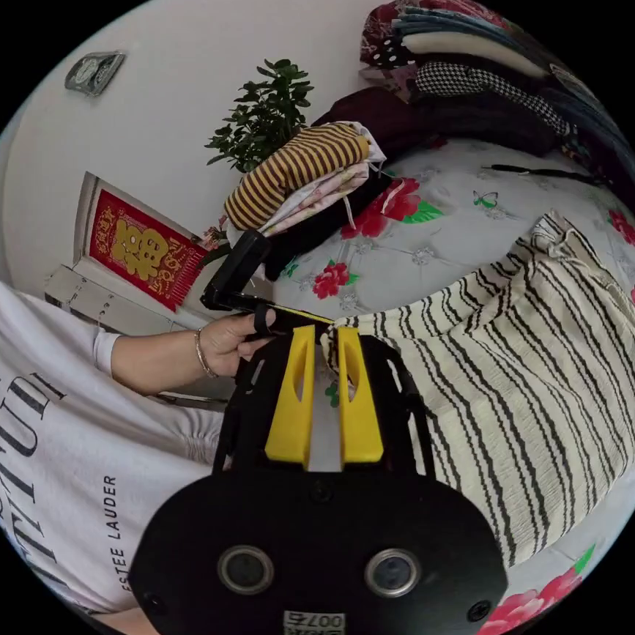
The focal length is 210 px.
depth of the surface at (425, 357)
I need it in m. I'd estimate 0.247 metres.
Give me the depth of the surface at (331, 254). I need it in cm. It's roughly 51.2 centimetres from the lens.
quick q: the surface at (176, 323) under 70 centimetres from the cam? no
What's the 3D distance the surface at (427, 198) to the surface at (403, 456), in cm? Looks like 52.3 centimetres.
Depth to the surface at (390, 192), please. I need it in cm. About 48.3 centimetres.
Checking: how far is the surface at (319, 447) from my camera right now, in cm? 27.7 centimetres or so.
